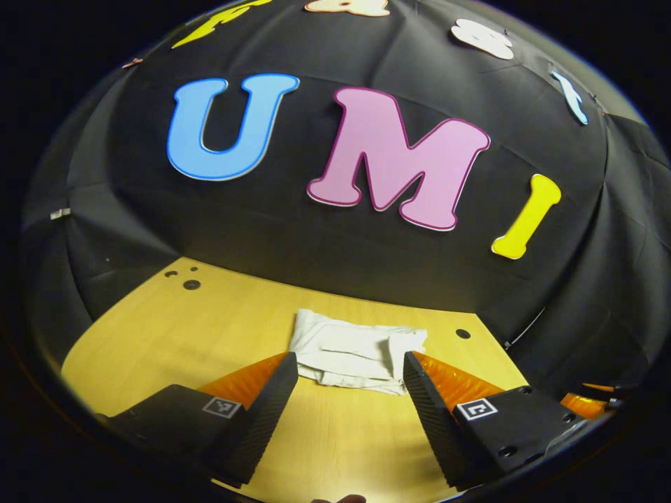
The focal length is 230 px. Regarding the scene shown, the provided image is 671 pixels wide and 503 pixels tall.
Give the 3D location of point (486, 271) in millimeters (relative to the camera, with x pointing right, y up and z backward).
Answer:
(443, -66, -546)

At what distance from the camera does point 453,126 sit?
1.122 ft

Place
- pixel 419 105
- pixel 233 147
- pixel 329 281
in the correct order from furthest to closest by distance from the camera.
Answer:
pixel 329 281
pixel 233 147
pixel 419 105

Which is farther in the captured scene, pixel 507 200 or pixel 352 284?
pixel 352 284

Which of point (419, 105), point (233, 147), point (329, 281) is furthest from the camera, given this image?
point (329, 281)

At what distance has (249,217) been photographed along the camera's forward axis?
1.673ft

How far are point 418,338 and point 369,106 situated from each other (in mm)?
588

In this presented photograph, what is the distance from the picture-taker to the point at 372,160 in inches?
15.97

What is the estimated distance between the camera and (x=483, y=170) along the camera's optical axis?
1.269 feet

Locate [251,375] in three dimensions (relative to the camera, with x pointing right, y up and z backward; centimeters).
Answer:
(-5.0, -8.1, -10.5)

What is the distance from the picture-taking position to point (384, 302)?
2.200 ft

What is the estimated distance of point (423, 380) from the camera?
0.313ft

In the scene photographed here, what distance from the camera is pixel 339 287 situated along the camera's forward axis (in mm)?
645

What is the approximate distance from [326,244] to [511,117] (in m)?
0.59

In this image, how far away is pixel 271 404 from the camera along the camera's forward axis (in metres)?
0.09

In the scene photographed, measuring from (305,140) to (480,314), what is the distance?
837mm

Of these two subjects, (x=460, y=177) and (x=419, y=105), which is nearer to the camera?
(x=419, y=105)

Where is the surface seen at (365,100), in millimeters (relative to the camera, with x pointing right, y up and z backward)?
(51, 330, -336)

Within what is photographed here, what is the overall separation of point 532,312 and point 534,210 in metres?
0.54

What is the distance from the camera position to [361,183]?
439 millimetres

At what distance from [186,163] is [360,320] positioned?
66.1cm

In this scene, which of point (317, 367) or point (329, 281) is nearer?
point (317, 367)

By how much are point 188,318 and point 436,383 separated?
58.0 centimetres
